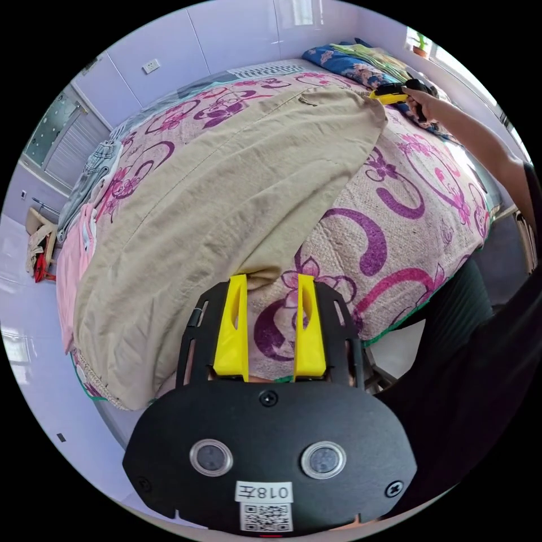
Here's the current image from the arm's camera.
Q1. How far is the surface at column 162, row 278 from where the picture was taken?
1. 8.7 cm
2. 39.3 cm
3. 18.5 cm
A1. 3.

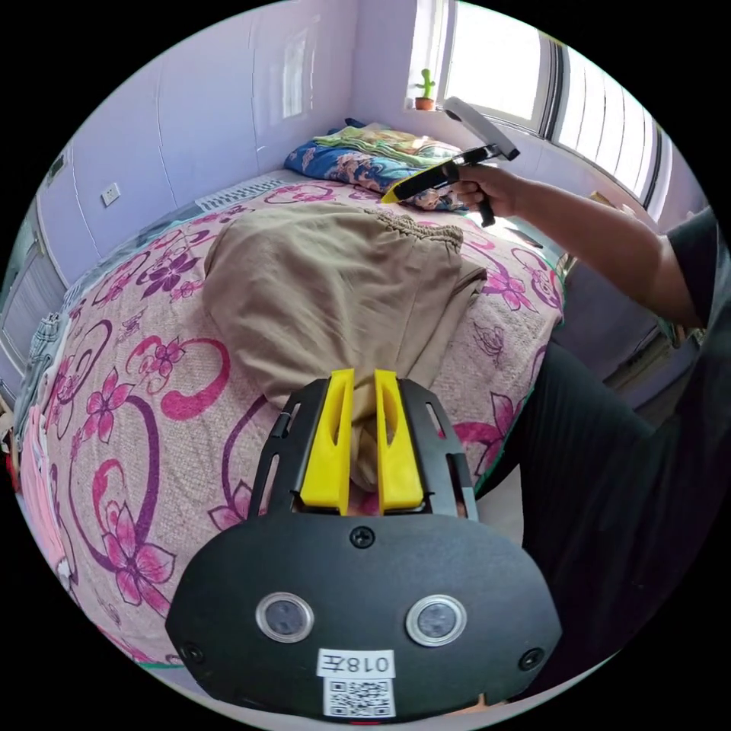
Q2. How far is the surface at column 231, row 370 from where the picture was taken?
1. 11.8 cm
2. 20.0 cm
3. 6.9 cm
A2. 2.

